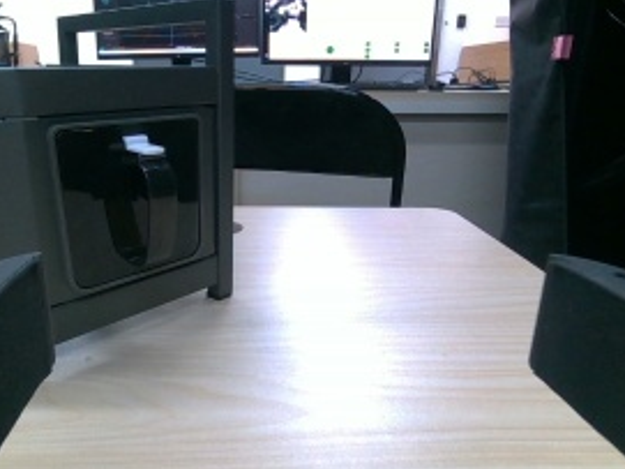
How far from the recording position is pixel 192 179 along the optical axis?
0.197 meters

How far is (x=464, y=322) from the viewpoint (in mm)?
231

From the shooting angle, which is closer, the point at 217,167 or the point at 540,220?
the point at 217,167

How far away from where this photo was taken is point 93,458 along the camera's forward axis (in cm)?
12.8

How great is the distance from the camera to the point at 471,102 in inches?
63.64

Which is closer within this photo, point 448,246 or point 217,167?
point 217,167

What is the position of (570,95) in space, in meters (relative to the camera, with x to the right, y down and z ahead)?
(0.610, -0.331, 1.295)

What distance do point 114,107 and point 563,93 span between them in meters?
1.339

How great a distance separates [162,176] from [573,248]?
1389mm

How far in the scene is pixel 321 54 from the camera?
1813mm

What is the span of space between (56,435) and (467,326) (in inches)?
6.56

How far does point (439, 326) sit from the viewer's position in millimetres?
224

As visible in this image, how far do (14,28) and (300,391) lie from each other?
3.204 meters

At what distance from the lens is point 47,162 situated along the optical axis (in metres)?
0.150

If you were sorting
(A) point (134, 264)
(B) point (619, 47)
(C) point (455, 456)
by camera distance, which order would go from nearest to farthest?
(C) point (455, 456), (A) point (134, 264), (B) point (619, 47)

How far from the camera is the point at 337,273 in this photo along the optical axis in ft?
0.923

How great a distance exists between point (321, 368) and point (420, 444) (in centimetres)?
4.6

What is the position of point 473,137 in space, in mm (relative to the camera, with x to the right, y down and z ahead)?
(494, -302, 1647)

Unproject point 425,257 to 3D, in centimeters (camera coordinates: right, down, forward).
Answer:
(6.7, 1.4, 31.7)

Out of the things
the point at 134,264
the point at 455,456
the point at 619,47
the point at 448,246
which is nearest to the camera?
the point at 455,456

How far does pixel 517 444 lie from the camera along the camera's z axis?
0.491 feet

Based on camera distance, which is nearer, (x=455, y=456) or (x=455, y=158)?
(x=455, y=456)

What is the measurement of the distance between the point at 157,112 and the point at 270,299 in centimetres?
10.6
